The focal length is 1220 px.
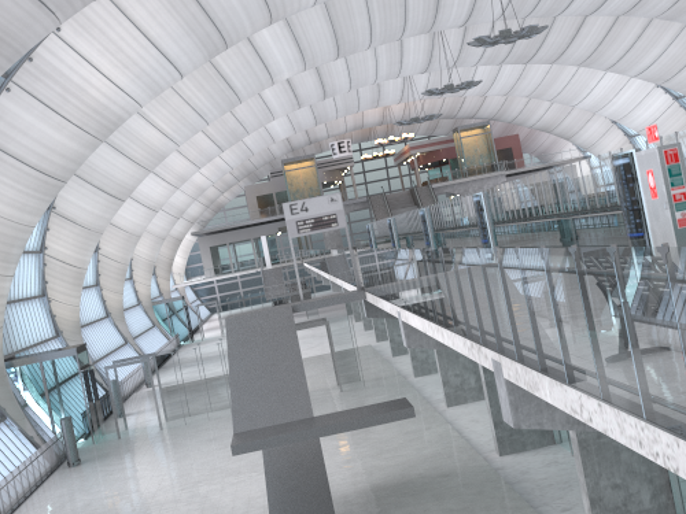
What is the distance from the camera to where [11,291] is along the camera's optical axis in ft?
184

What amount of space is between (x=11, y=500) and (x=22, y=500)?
0.97 metres

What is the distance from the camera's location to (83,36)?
41959 mm

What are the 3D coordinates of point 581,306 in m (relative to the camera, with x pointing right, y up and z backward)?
(1.62, -0.34, -8.23)

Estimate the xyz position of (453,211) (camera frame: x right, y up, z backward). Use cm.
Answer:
(504, 207, -5526)

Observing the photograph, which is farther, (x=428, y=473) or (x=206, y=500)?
(x=206, y=500)

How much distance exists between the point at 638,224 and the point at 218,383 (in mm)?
34839

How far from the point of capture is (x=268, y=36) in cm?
6110

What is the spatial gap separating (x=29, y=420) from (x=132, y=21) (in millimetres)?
16715

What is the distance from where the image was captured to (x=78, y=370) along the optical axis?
5099cm

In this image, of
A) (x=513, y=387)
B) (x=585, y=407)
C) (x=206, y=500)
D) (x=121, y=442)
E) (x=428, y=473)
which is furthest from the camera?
(x=121, y=442)

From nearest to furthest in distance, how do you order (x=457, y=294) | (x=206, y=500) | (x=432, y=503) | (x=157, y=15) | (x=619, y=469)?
(x=457, y=294) → (x=619, y=469) → (x=432, y=503) → (x=206, y=500) → (x=157, y=15)

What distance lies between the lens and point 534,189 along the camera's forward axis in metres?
37.6

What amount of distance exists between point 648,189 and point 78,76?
2988 cm

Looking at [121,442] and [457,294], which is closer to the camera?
[457,294]

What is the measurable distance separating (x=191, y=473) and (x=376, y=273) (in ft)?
52.0

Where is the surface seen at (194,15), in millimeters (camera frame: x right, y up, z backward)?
(-5384, 8755, -44067)

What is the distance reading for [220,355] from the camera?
51.3 m

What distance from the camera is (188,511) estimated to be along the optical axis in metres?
33.0

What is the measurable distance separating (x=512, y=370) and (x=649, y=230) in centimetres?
741

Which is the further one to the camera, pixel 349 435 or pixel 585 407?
pixel 349 435

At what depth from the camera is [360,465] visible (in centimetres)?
3456

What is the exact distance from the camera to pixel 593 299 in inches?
309
